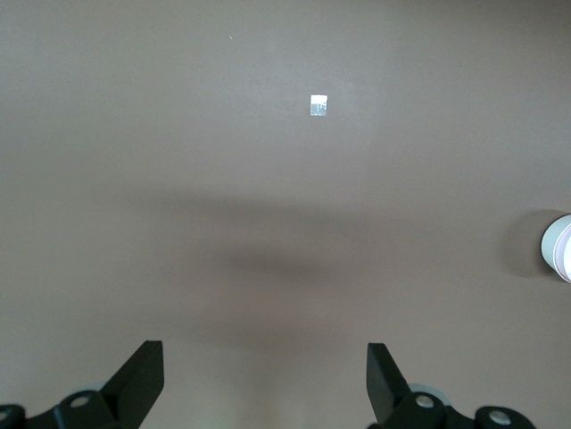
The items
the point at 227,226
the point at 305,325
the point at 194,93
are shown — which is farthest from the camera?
the point at 305,325

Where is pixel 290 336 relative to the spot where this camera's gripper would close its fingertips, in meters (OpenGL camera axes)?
(0.014, -0.147, -0.449)

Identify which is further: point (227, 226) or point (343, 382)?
point (343, 382)

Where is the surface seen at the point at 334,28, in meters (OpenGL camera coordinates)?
(0.066, 0.275, -0.497)

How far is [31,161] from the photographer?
21.23 inches

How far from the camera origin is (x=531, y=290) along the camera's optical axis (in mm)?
596

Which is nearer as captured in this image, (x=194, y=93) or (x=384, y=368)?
(x=384, y=368)

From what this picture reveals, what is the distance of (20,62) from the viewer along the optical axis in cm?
50.6

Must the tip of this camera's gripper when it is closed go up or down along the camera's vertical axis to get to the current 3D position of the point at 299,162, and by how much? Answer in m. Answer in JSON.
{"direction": "up", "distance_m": 0.150}

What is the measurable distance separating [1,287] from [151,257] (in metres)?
0.268

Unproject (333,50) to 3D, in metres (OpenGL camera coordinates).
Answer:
(0.066, 0.246, -0.504)

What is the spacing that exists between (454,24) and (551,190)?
0.306 metres

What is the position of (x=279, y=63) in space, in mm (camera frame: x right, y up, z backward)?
(-13, 228, -508)

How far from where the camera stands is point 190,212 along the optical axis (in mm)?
560

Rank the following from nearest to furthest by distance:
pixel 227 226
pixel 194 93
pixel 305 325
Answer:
pixel 194 93 < pixel 227 226 < pixel 305 325

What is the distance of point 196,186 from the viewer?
0.550 meters

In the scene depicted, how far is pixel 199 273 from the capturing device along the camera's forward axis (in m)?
0.584

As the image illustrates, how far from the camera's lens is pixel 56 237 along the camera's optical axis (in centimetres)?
56.9

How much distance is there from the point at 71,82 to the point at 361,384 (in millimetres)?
698

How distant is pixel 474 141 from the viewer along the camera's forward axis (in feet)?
1.759

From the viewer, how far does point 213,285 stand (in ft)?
1.935

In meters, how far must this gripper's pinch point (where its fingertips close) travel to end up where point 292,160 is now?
0.407

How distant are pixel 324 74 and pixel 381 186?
0.192 meters

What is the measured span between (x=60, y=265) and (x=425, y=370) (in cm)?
67.0

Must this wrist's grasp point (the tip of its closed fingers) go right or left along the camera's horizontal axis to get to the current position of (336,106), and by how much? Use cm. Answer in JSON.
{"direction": "right", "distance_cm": 8.4}

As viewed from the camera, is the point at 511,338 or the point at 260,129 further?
the point at 511,338

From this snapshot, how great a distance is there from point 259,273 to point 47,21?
1.598ft
